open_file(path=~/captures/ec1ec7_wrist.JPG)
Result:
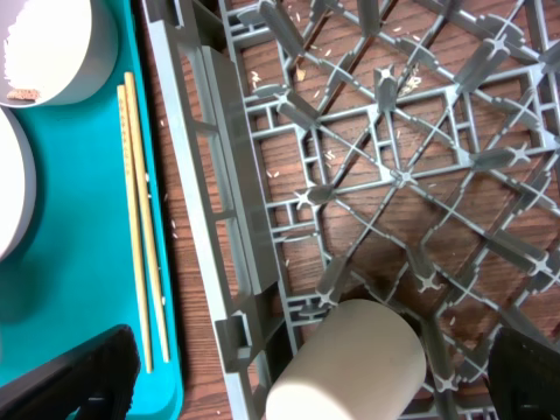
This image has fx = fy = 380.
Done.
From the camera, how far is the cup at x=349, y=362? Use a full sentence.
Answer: The camera is separated from the cup at x=349, y=362 by 0.195 meters.
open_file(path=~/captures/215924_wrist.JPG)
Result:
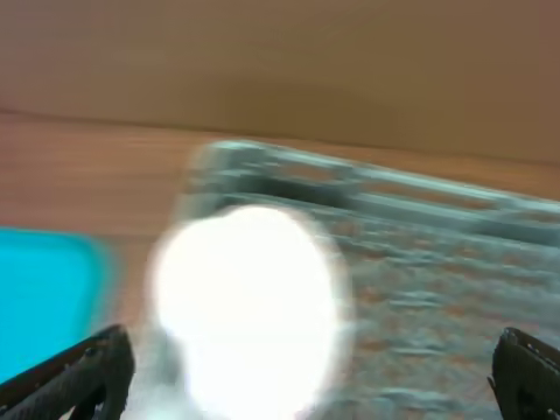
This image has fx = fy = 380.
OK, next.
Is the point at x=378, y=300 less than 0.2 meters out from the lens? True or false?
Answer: false
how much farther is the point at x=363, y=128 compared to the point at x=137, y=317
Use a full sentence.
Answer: The offset in depth of the point at x=363, y=128 relative to the point at x=137, y=317 is 0.095 meters.
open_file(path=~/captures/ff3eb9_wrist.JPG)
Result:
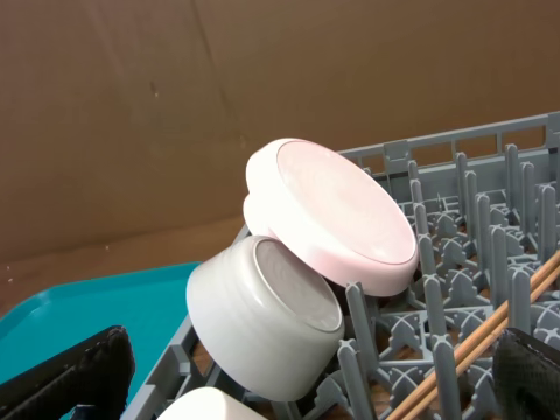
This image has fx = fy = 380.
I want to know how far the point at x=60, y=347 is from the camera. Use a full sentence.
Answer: The distance from the camera to the point at x=60, y=347 comes out to 0.461 meters.
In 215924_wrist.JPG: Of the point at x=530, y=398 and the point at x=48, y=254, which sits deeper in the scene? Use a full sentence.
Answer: Looking at the point at x=530, y=398 and the point at x=48, y=254, the one further back is the point at x=48, y=254.
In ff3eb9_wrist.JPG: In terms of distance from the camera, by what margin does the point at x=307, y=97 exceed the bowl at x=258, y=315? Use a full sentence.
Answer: The depth gap between the bowl at x=258, y=315 and the farther point at x=307, y=97 is 0.324 meters.
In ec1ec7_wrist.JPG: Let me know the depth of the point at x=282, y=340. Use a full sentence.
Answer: From the lens, the point at x=282, y=340 is about 0.277 meters away.
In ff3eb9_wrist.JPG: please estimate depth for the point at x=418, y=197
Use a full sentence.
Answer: The image puts the point at x=418, y=197 at a depth of 0.422 meters.
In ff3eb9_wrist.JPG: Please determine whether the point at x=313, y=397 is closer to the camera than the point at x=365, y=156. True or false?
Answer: true
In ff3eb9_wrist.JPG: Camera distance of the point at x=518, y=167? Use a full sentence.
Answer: Seen from the camera, the point at x=518, y=167 lies at a depth of 0.417 meters.
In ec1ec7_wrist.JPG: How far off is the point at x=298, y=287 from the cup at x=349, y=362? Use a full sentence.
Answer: The cup at x=349, y=362 and the point at x=298, y=287 are 0.097 meters apart.
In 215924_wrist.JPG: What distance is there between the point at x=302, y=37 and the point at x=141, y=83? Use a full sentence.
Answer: The distance separating the point at x=302, y=37 and the point at x=141, y=83 is roughly 0.202 meters.
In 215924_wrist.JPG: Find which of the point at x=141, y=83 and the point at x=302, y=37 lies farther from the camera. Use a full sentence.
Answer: When the point at x=141, y=83 and the point at x=302, y=37 are compared by camera distance, the farther is the point at x=141, y=83.
